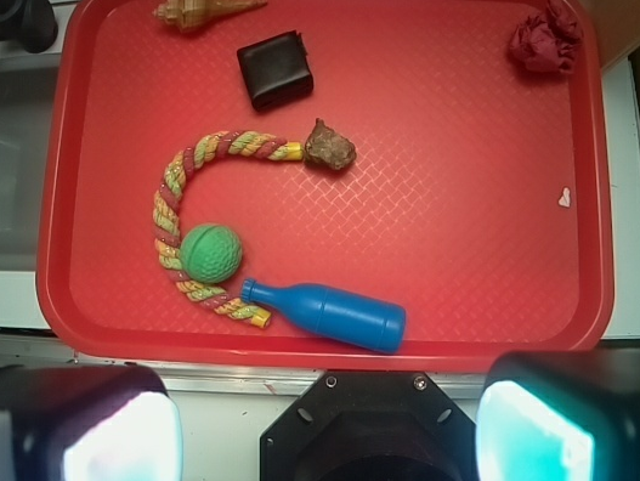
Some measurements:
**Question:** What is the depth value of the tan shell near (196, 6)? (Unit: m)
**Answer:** 0.295 m

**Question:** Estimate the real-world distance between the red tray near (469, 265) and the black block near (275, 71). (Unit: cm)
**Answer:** 19.9 cm

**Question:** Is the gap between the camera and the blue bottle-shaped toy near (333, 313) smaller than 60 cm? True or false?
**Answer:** true

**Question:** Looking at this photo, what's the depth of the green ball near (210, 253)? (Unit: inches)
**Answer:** 10.7 in

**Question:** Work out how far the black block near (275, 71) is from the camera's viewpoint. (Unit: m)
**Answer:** 0.290 m

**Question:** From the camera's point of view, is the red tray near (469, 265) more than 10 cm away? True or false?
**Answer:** true

